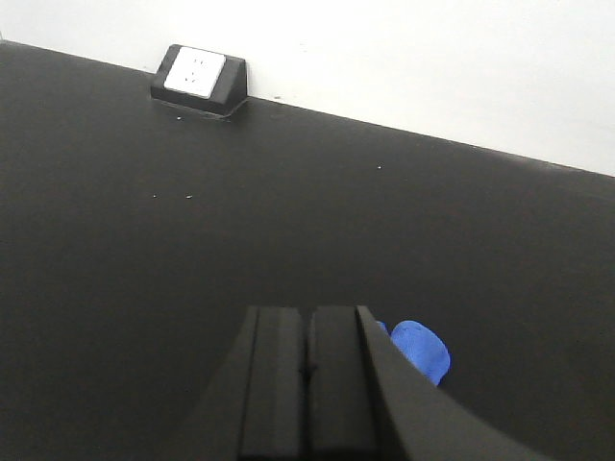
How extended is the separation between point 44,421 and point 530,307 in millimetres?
489

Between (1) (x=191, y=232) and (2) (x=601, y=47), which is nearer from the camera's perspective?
(1) (x=191, y=232)

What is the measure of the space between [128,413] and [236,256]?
20.6 centimetres

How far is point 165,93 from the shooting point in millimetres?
838

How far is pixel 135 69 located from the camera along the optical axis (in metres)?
0.94

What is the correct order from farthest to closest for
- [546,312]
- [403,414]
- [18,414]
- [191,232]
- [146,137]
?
[146,137] > [191,232] > [546,312] > [18,414] > [403,414]

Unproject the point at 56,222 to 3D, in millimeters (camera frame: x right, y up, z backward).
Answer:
(-305, -10, -591)

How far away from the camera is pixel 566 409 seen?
0.44 m

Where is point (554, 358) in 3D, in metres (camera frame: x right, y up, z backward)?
(0.250, -0.145, -0.479)

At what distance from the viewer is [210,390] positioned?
0.283 ft

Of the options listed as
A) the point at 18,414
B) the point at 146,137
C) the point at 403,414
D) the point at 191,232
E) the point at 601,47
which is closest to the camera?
the point at 403,414

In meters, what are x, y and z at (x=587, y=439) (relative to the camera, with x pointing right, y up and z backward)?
(0.246, -0.196, -0.415)

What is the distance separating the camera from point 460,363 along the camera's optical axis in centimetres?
46.8

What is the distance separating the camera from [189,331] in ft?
1.56

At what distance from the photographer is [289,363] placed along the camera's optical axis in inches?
3.59

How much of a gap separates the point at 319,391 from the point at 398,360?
0.055ft

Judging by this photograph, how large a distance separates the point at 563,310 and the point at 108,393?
473 millimetres

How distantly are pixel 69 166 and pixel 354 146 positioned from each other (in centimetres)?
42.6

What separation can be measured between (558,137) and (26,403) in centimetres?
76.8

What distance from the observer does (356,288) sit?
0.53 m

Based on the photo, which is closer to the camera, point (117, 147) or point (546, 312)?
point (546, 312)

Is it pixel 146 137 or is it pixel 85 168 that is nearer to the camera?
pixel 85 168

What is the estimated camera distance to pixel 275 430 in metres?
0.07
